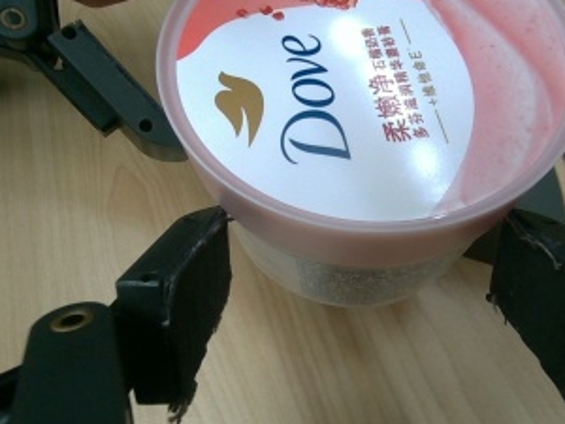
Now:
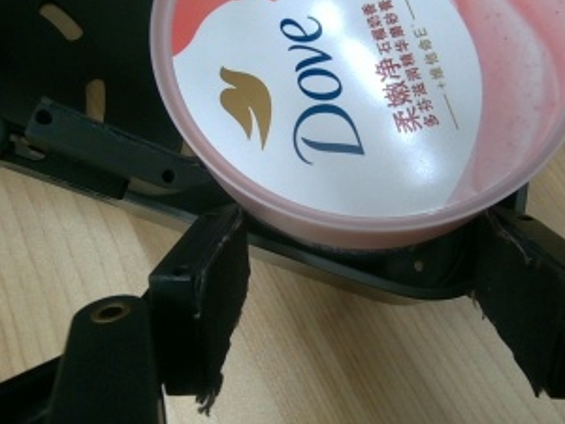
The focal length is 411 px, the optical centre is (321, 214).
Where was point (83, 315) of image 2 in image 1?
on the gripper
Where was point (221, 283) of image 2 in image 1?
on the gripper
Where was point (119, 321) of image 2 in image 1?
on the gripper
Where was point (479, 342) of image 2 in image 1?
out of view
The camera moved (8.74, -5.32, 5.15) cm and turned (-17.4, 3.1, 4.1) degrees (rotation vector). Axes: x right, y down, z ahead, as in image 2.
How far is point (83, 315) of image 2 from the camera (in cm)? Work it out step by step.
Match in image 1: it moves with the camera, so can't triangulate
Depth by eye ≈ 6.3 cm
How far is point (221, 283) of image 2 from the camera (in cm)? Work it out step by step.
Match in image 1: it moves with the camera, so can't triangulate
Depth by eye ≈ 7.7 cm
